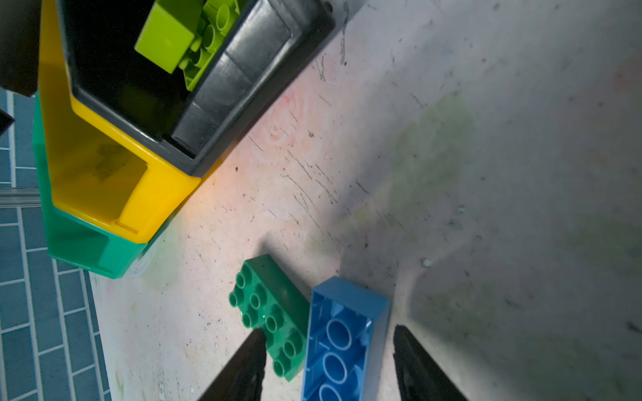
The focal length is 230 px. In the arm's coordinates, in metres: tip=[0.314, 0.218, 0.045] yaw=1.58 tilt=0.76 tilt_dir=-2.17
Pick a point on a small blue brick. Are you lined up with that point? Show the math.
Small blue brick: at (346, 385)
Spot straight below the gripper: (338, 327)
Offset right in the image ≈ 0.003 m
Offset up in the image ≈ -0.027 m
Image right, in the arm's axes = (cos(yaw), sin(yaw)) = (cos(1.58), sin(1.58)) = (-0.009, 1.000)
Image up, in the arm's axes = (-sin(yaw), cos(yaw)) = (-1.000, -0.009)
Move = offset right × image right + offset up × image up = 0.003 × (-0.009, 1.000) + (-0.027) × (-1.000, -0.009) = (0.027, 0.003) m
Target = tip + move = (0.314, 0.218) + (0.027, 0.003) = (0.341, 0.221) m
Length of the move = √(0.027² + 0.003²) = 0.027 m
Lined up (within 0.02 m)? 0.027 ≥ 0.02, so no
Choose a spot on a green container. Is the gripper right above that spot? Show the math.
Green container: at (81, 244)
Spot straight below the gripper: (338, 327)
Offset right in the image ≈ -0.334 m
Offset up in the image ≈ 0.003 m
Image right, in the arm's axes = (cos(yaw), sin(yaw)) = (cos(1.58), sin(1.58)) = (-0.009, 1.000)
Image up, in the arm's axes = (-sin(yaw), cos(yaw)) = (-1.000, -0.009)
Move = offset right × image right + offset up × image up = -0.334 × (-0.009, 1.000) + 0.003 × (-1.000, -0.009) = (0.000, -0.334) m
Target = tip + move = (0.314, 0.218) + (0.000, -0.334) = (0.314, -0.116) m
Length of the move = √(0.000² + (-0.334)²) = 0.334 m
Lined up (within 0.02 m)? 0.334 ≥ 0.02, so no
